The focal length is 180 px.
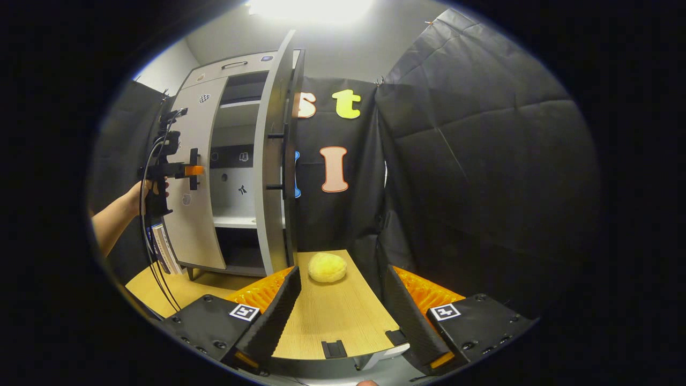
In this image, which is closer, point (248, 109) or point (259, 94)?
point (248, 109)

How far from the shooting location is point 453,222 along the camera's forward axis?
0.506m

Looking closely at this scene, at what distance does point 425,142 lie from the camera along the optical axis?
23.27 inches

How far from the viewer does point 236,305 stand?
0.062 metres

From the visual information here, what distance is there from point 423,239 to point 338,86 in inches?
49.47

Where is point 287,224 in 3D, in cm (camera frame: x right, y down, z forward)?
(-17.7, 9.7, 51.3)

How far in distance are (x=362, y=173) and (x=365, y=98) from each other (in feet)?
2.153

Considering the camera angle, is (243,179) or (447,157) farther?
(243,179)

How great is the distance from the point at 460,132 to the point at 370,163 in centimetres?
74.5

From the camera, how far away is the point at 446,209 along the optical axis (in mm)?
535

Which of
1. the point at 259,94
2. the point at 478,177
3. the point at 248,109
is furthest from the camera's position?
the point at 259,94

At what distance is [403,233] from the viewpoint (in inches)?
37.85

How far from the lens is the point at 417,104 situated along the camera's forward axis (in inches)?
22.75

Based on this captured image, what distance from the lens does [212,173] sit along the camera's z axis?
0.704 metres

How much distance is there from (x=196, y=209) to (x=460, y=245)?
3.021 feet

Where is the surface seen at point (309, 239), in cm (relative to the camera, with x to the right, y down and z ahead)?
(-23.9, 33.5, 113.9)

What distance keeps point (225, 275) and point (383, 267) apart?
3.300 ft

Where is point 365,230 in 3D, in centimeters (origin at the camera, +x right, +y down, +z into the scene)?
(15.4, 26.7, 119.7)

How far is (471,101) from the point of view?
0.307 m

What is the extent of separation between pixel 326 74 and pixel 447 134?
3.673 ft

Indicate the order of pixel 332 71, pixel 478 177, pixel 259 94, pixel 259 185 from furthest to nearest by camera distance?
pixel 332 71 > pixel 259 94 > pixel 478 177 > pixel 259 185

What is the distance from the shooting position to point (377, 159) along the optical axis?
1.098 m

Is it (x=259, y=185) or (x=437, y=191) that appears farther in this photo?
(x=437, y=191)
